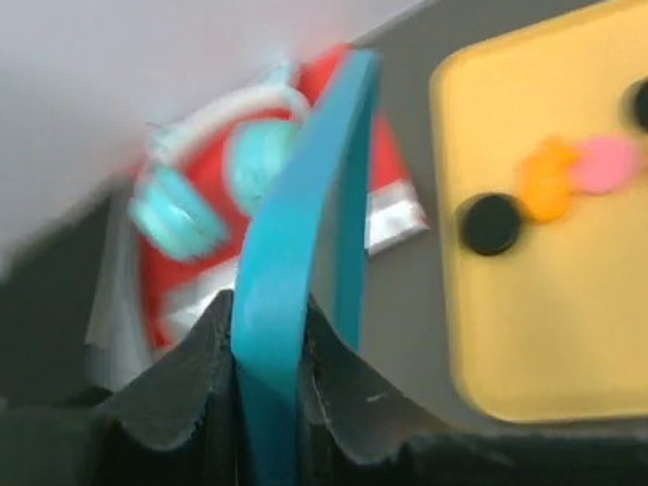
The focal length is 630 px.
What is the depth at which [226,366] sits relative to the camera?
0.318ft

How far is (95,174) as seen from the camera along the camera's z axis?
0.681m

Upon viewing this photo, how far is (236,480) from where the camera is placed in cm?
10.7

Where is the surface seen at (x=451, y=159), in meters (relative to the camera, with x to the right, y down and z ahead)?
(0.099, -0.066, 0.503)

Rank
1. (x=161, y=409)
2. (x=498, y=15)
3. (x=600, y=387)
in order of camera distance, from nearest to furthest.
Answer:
(x=161, y=409)
(x=600, y=387)
(x=498, y=15)

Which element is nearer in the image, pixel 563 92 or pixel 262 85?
pixel 563 92

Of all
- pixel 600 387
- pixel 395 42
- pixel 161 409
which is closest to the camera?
pixel 161 409

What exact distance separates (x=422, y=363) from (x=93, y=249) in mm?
370

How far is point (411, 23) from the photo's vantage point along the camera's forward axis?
2.000ft

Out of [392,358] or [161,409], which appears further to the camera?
[392,358]

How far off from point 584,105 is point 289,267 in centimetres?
42.2

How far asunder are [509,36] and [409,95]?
0.094 m

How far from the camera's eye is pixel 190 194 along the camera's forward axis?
530 mm

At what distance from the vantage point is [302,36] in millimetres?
599

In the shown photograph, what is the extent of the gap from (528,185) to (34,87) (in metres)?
0.459

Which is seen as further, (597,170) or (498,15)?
(498,15)

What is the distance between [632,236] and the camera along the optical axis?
40.3 centimetres

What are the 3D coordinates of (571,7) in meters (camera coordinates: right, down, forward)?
(0.198, -0.190, 0.516)

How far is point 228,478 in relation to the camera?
3.63 inches

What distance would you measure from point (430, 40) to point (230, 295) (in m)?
0.503

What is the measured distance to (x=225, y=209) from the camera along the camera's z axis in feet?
1.888

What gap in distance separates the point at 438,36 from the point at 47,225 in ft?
1.612

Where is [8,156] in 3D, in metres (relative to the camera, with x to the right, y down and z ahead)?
(-0.338, -0.093, 0.638)
